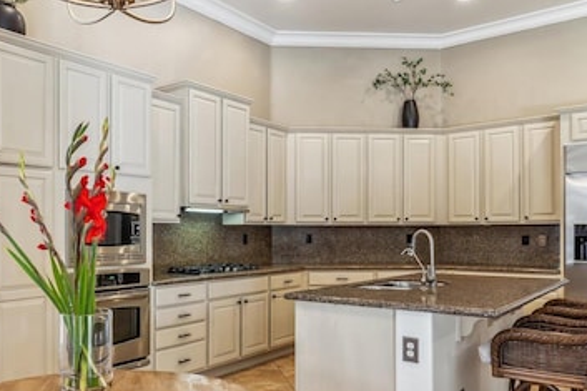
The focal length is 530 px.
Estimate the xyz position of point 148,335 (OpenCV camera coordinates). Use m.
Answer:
(-1.04, 1.00, 3.66)

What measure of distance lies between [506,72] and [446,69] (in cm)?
63

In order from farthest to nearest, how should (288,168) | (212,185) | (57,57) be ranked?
(288,168) → (212,185) → (57,57)

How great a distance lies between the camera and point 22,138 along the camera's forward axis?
2870mm

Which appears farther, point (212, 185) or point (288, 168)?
point (288, 168)

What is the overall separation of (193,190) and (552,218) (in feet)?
11.3

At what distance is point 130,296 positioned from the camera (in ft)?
11.5

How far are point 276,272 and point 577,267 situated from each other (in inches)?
103

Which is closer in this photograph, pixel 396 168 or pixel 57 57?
pixel 57 57

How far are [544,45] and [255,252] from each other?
143 inches

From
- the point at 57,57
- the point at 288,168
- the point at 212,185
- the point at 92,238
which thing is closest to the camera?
the point at 92,238

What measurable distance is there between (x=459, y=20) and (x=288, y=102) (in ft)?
6.32

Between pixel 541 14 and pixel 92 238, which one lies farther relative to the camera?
pixel 541 14

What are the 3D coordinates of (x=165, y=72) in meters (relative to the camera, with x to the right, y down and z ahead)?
(-1.16, -1.10, 4.80)

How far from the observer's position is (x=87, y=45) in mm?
4015

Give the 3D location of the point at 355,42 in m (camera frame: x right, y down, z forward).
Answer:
(0.65, -1.70, 6.36)

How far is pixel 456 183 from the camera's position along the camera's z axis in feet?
19.8

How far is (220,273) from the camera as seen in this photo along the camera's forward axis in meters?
4.44

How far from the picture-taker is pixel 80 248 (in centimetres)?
120

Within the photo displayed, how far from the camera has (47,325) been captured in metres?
2.89

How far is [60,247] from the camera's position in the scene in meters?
3.06

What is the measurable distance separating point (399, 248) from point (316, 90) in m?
2.05

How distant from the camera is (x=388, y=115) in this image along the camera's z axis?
6438 mm
